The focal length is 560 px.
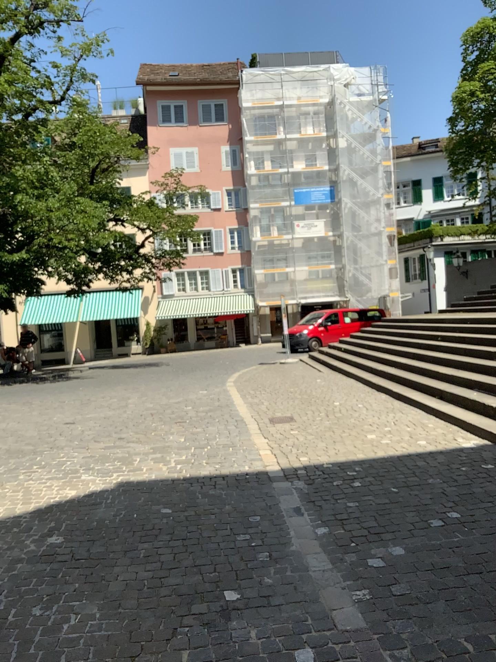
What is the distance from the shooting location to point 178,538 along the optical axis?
3748mm

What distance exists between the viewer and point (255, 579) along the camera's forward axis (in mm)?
3117

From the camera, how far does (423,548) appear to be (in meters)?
3.33

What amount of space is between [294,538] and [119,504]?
1.57 m

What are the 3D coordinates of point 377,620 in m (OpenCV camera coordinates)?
(0.60, 1.37, 2.62)

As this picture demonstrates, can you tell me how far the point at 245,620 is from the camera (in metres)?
2.70

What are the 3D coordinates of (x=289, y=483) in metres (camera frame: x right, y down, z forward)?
(0.35, 1.32, 4.76)

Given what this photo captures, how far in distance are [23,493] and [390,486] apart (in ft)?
10.2

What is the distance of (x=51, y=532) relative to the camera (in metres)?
3.90

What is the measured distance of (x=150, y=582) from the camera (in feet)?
10.4

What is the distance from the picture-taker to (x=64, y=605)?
2934mm

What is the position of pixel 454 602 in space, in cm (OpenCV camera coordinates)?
(100, 133, 271)

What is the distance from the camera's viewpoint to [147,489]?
4809 mm

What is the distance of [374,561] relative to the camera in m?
3.22
